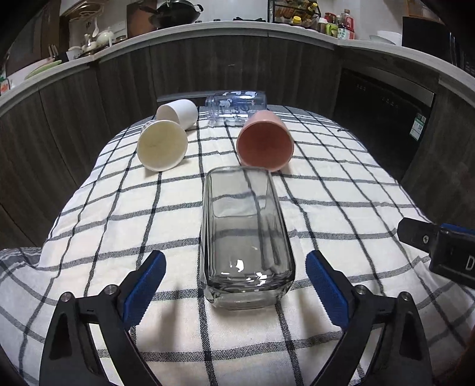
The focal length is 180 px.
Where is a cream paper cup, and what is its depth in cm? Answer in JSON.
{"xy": [161, 145], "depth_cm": 22.8}
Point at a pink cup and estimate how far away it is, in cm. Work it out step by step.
Location: (265, 142)
Endpoints: (238, 134), (294, 146)
Apparent size = √((294 - 238)² + (146 - 134)²) = 57 px
Real size ≈ 7.1 cm
Depth = focal length × real size / apparent size = 180 × 7.1 / 57 = 22.4 cm
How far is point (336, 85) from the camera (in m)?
0.736
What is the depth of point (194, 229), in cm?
17.8
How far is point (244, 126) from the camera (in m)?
0.213
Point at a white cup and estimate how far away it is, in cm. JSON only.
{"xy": [177, 112], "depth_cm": 28.7}
